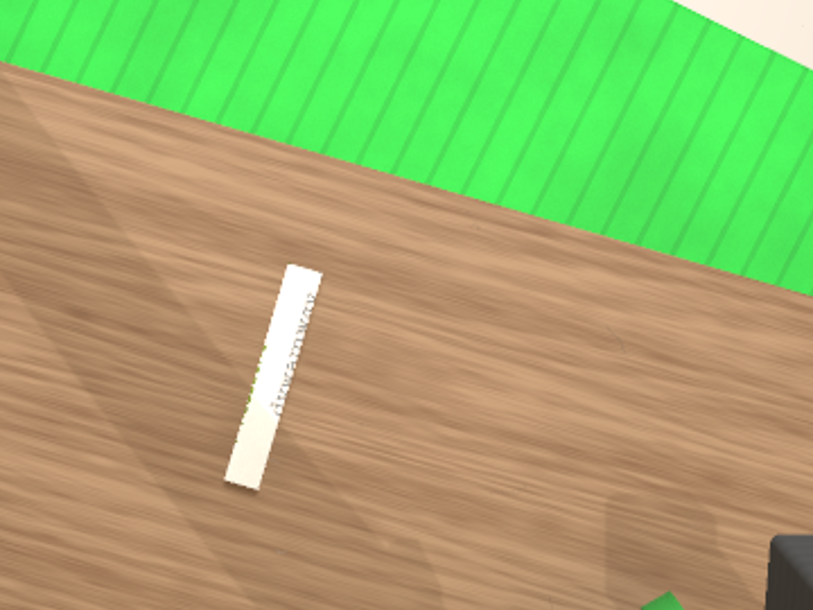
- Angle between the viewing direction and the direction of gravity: 6 deg
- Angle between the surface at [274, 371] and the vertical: 90 deg
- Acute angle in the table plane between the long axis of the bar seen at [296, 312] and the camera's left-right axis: 73 deg
